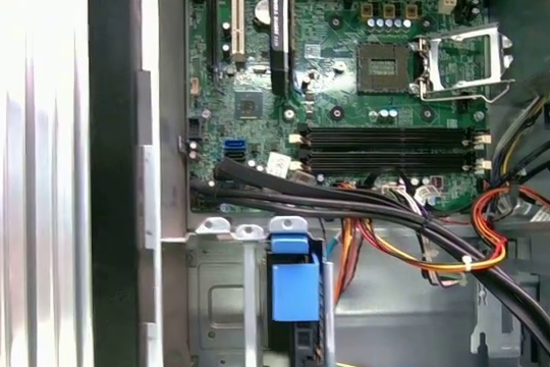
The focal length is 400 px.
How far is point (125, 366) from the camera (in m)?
0.166
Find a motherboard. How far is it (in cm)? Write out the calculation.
Position in the image: (309, 86)
Endpoints: (188, 101), (486, 101)
Size in pixels = 486 − 188 = 298 px
Actual size ≈ 24.4 cm
Depth = focal length × actual size ÷ size in pixels = 400 × 24.4 ÷ 298 = 32.8 cm
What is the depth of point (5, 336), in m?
0.332
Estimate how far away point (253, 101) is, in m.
0.323
